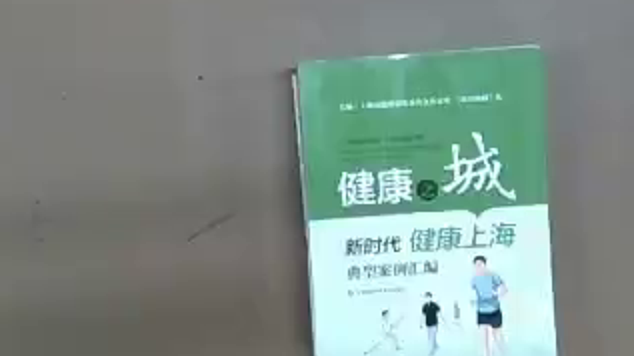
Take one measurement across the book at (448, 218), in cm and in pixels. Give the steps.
Real size ≈ 17.2 cm
Endpoints: (306, 227), (546, 213)
Apparent size = sqrt((546 - 306)^2 + (227 - 213)^2) = 240 px
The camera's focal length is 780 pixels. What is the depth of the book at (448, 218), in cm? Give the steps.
Depth = focal length * real size / apparent size = 780 * 17.2 / 240 = 55.9 cm
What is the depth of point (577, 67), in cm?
59.2
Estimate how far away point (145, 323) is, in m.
0.591
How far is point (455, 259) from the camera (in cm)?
55.4
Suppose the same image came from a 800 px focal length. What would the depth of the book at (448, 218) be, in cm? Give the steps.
Depth = focal length * real size / apparent size = 800 * 17.2 / 240 = 57.3 cm
